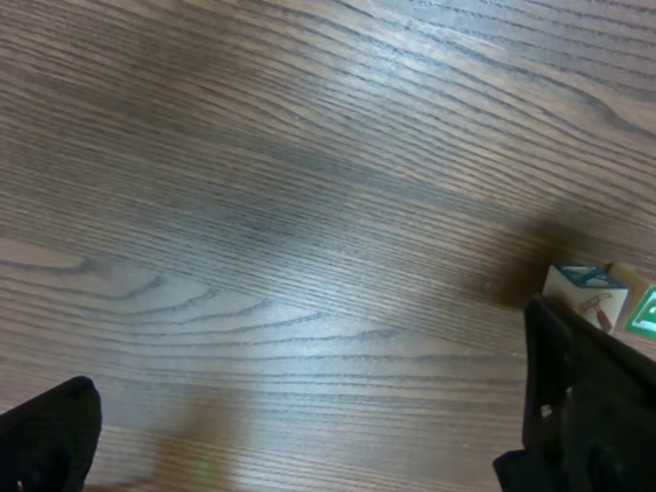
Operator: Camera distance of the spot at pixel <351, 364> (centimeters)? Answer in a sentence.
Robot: From the lens, the spot at pixel <351, 364> is about 28.2 cm away.
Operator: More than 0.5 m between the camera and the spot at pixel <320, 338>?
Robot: no
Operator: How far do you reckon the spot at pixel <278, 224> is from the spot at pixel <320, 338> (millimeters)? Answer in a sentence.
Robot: The real-world distance between the spot at pixel <278, 224> and the spot at pixel <320, 338> is approximately 79 mm.
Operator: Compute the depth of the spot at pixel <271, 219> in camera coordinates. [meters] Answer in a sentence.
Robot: The spot at pixel <271, 219> sits 0.238 m from the camera.
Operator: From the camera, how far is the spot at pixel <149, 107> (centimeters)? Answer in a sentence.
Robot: Relative to the camera, the spot at pixel <149, 107> sits at a depth of 21.1 cm.
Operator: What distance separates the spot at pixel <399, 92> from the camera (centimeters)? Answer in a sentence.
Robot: Measured from the camera, the spot at pixel <399, 92> is 21.5 cm away.
